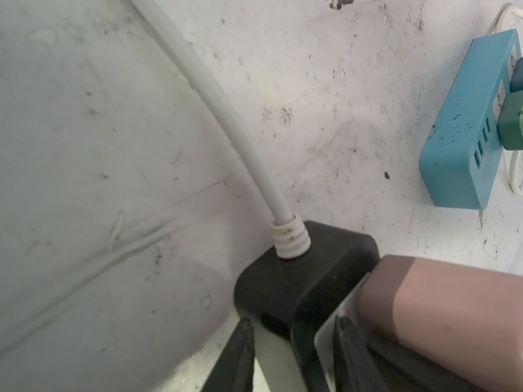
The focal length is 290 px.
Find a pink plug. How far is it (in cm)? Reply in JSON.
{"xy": [447, 314], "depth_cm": 7.8}
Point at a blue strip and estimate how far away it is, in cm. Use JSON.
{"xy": [466, 123], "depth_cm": 19.8}
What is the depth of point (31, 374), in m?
0.070
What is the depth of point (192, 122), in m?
0.096
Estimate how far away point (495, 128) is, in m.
0.211
